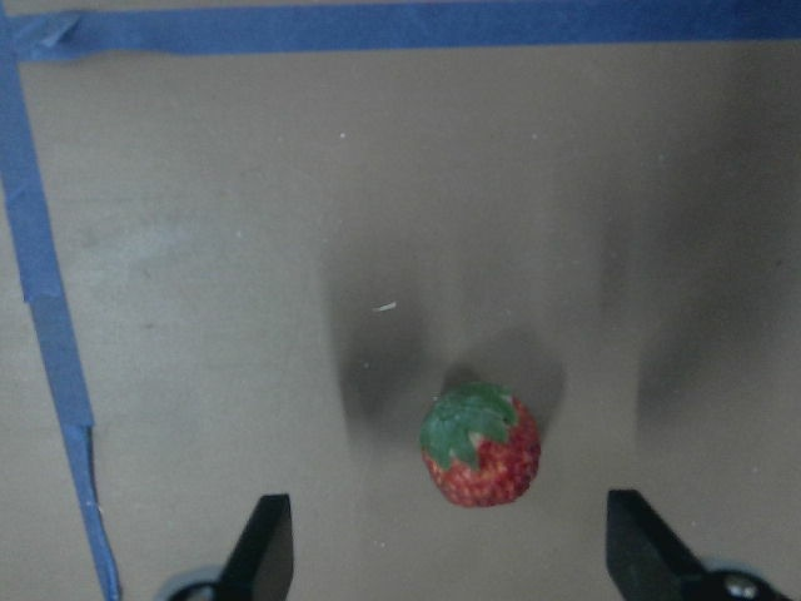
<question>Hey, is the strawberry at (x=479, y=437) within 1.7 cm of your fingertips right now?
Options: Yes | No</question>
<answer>No</answer>
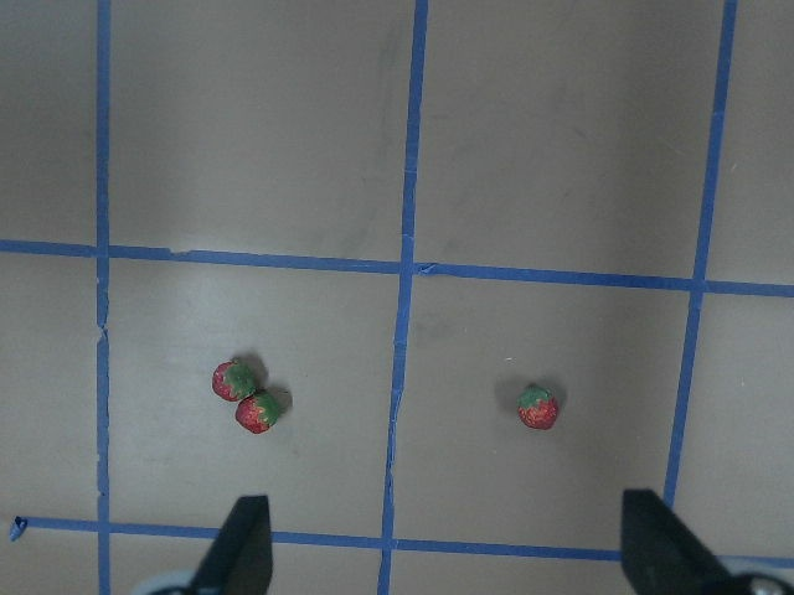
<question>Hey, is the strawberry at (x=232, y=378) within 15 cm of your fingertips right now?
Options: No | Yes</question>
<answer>No</answer>
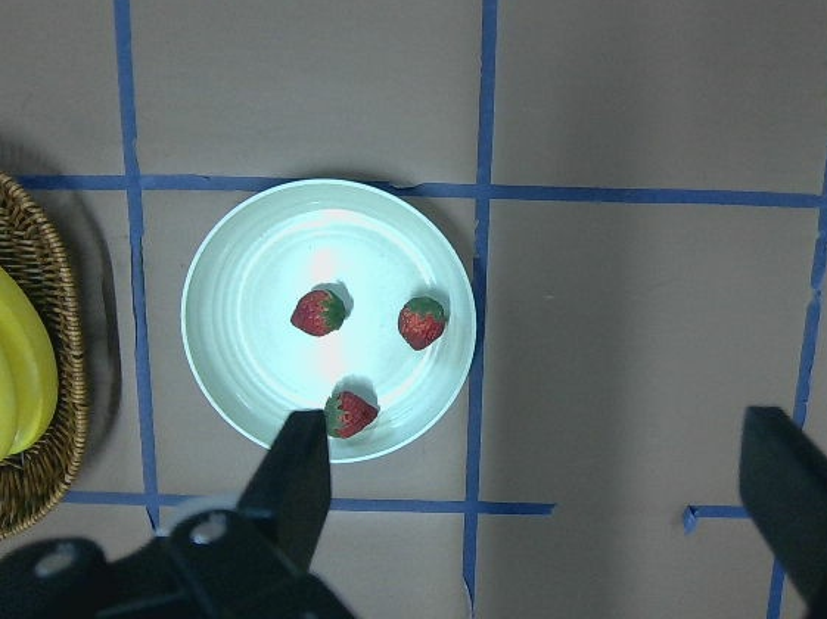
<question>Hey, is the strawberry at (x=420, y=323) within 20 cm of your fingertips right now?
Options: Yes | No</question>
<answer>No</answer>
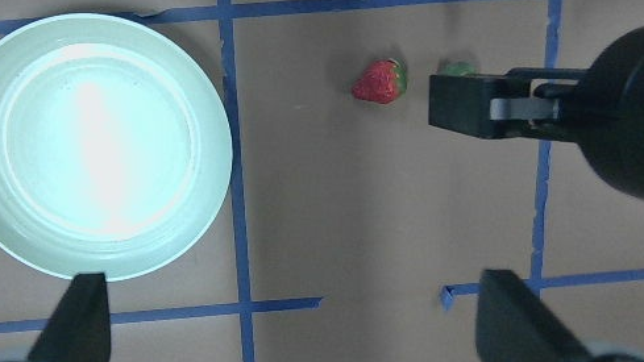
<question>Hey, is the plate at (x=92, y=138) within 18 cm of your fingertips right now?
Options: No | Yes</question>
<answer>No</answer>
